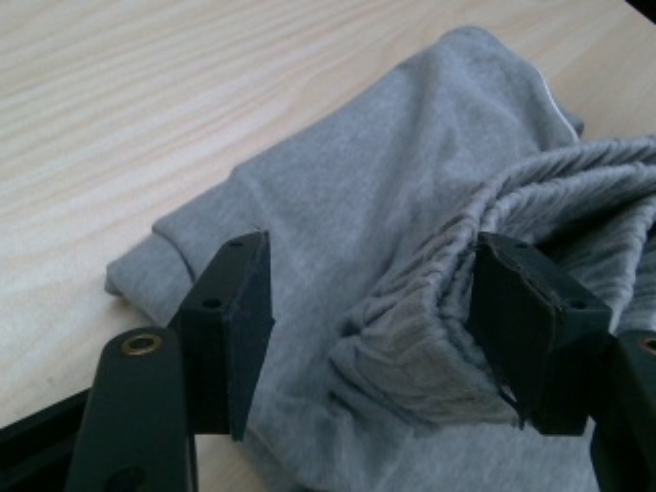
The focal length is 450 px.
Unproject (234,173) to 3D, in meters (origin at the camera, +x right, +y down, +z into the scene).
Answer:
(-0.034, -0.026, 0.162)

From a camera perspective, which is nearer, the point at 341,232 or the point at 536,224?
the point at 536,224

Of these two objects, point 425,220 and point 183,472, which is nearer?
point 183,472

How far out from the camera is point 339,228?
6.58 inches

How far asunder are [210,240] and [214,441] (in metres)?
0.06

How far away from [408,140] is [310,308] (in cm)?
8.6

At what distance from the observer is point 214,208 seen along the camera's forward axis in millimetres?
152

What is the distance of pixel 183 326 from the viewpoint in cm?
7.4

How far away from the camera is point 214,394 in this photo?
0.248ft

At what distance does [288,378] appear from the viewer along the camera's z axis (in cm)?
12.9

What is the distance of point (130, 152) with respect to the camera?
0.578 feet

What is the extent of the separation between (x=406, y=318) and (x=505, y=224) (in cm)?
3.5

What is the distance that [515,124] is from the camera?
20.8 centimetres

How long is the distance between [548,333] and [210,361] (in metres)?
0.06

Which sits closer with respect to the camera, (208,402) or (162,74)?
(208,402)

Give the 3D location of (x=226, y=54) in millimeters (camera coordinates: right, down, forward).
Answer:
(-49, -94, 218)

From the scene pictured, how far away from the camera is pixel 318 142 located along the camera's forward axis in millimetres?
177
